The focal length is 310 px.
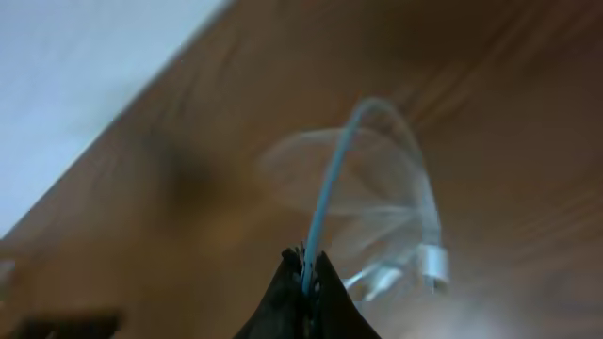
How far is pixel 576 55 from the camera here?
0.907 feet

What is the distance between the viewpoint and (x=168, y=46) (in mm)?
525

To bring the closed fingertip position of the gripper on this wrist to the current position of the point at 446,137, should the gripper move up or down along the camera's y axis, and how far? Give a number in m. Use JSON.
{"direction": "up", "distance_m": 0.067}

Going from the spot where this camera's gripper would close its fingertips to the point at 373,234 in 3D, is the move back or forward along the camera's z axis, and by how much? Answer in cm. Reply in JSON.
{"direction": "forward", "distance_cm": 26.0}

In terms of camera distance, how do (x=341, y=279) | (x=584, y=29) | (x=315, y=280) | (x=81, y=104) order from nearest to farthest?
(x=315, y=280) < (x=584, y=29) < (x=341, y=279) < (x=81, y=104)

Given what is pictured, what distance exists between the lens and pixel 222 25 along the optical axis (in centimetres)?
49.2

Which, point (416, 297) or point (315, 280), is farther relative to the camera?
point (416, 297)

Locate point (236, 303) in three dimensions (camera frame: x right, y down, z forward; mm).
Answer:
(-90, 199, 448)

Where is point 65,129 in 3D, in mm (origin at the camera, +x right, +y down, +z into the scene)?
(-460, -76, 598)

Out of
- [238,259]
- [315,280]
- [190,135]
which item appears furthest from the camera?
[190,135]

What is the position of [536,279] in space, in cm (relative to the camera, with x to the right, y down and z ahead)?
(22.1, 10.3, 28.1)

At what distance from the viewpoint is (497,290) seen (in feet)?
0.97

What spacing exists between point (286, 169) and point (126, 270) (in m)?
0.40

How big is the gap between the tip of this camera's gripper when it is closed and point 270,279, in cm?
35.0

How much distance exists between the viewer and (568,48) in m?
0.28

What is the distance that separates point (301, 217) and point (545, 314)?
265mm

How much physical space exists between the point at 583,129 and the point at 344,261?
26.8cm

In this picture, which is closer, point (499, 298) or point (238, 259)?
point (499, 298)

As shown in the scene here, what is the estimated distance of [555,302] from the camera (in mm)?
273

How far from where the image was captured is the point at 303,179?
0.41m

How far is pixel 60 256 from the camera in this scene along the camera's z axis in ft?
2.31

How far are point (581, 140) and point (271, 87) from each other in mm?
349

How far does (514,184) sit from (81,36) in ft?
1.93

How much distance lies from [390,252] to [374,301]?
0.06 metres

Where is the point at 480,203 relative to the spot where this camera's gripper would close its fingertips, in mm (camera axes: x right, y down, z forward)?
(183, 1, 212)

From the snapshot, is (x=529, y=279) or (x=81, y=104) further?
(x=81, y=104)

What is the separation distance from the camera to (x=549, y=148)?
281 millimetres
